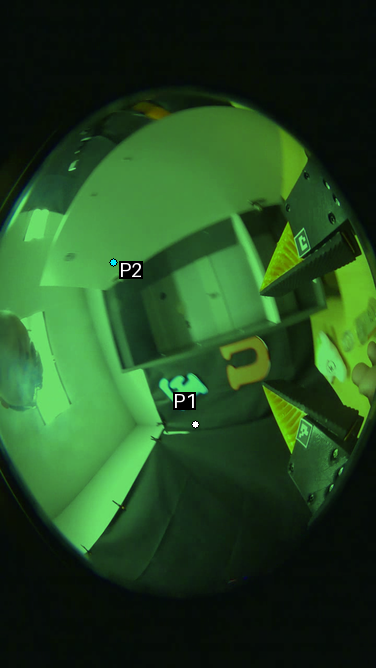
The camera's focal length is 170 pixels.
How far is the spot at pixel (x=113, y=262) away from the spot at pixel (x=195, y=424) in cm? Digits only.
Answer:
105.1
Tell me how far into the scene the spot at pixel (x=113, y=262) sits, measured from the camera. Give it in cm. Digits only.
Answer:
41.6
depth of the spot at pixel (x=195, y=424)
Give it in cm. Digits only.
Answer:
101.3
